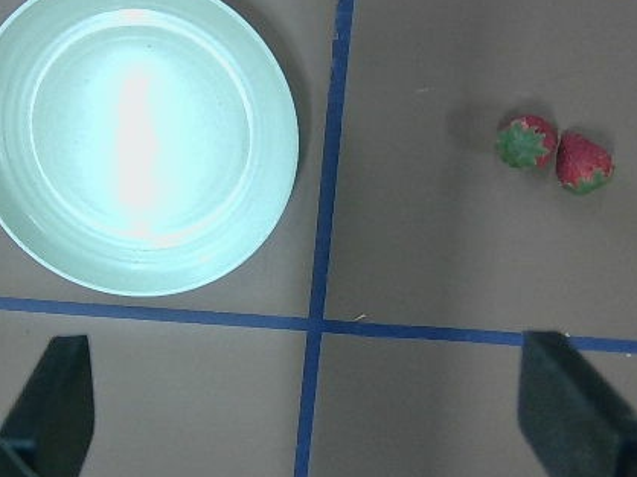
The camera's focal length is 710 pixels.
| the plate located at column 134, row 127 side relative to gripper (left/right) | left |
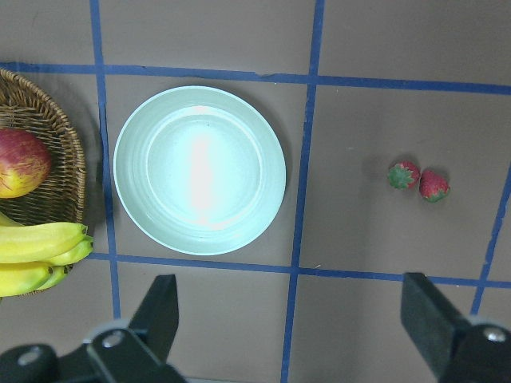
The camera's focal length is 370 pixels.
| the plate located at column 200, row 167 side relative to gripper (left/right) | left |
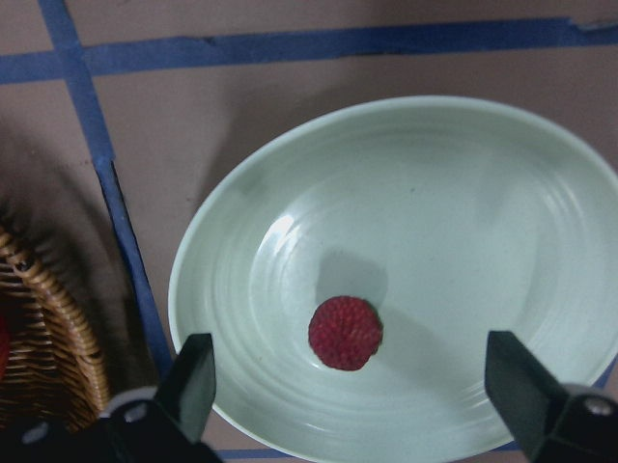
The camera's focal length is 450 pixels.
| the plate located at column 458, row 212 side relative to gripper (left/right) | right |
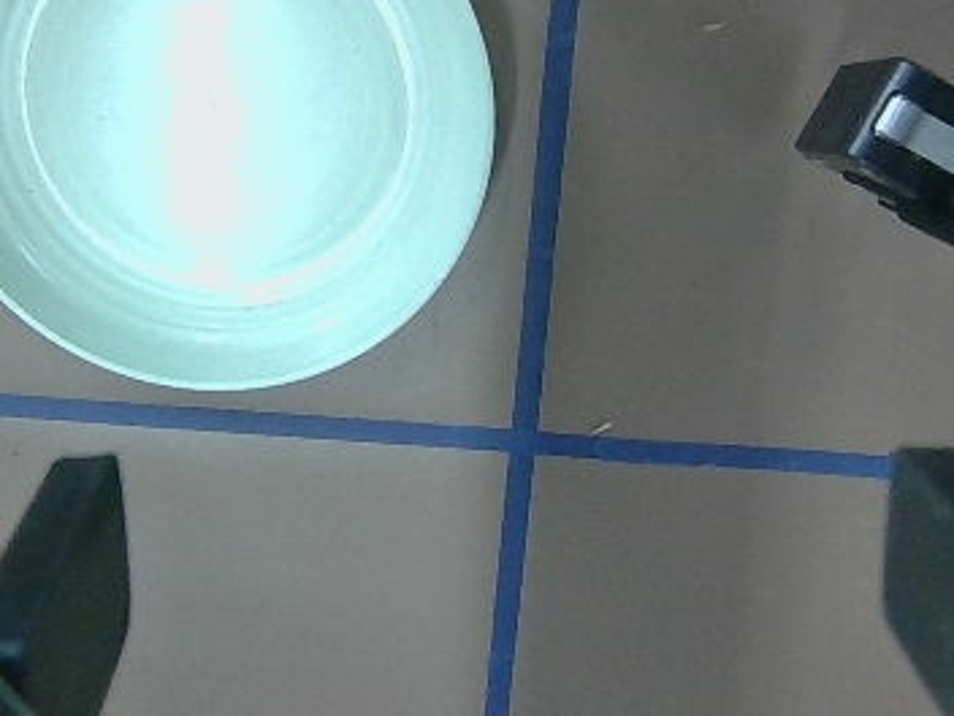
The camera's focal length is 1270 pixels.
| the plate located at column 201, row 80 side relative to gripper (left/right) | left |
